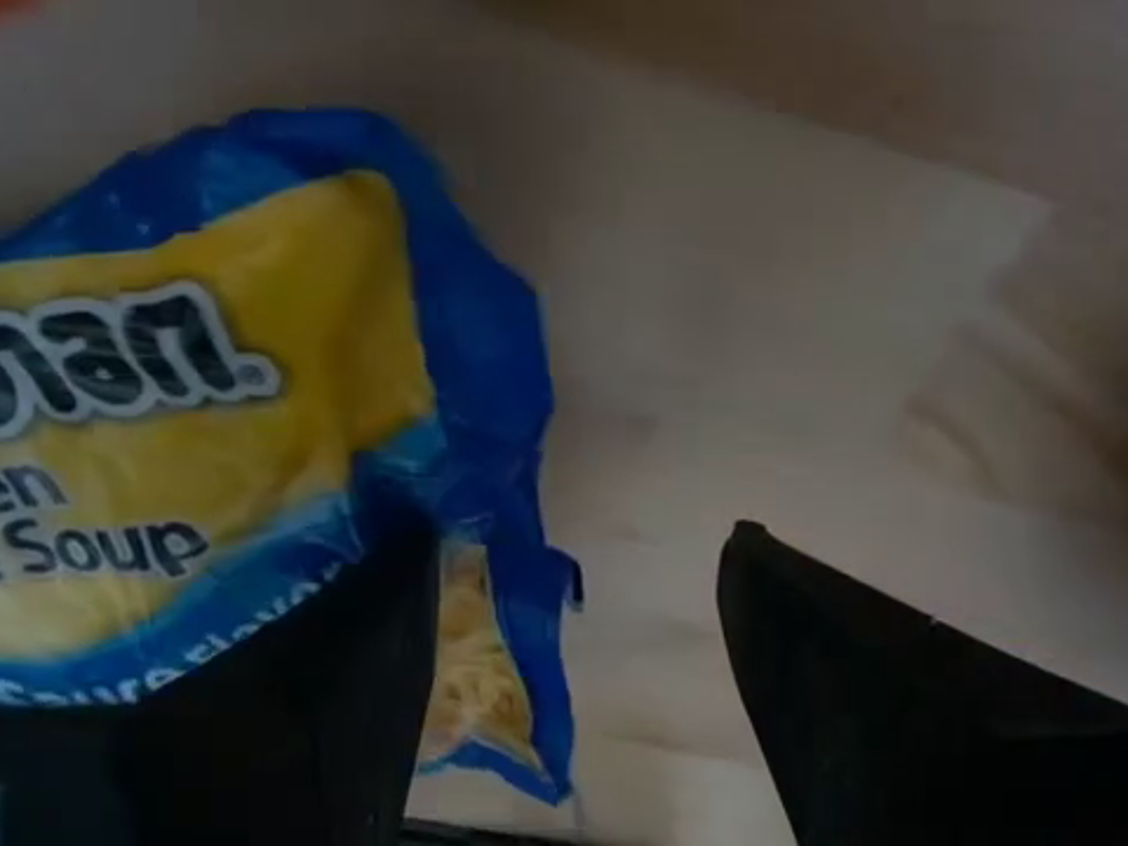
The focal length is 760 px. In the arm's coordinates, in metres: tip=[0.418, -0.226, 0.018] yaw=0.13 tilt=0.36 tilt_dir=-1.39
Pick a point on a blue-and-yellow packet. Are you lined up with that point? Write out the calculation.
Blue-and-yellow packet: pixel (464, 508)
Going straight down, the gripper lands at: (575, 447)
Error right in the image ~ -0.017 m
Error up in the image ~ 0.012 m, ignoring height (the point only appears below the landing spot because of the viewpoint)
Image right, in the arm's axes = (cos(yaw), sin(yaw)) = (cos(0.13), sin(0.13)) = (0.992, 0.130)
Image up, in the arm's axes = (-sin(yaw), cos(yaw)) = (-0.130, 0.992)
Move = error right * image right + error up * image up = -0.017 * (0.992, 0.130) + 0.012 * (-0.130, 0.992) = (-0.018, 0.010) m
Goal = tip + move = (0.418, -0.226) + (-0.018, 0.010) = (0.400, -0.216) m
Distance to move = sqrt((-0.018)**2 + 0.010**2) = 0.021 m
Lined up (within 0.02 m)? 0.021 >= 0.02, so no
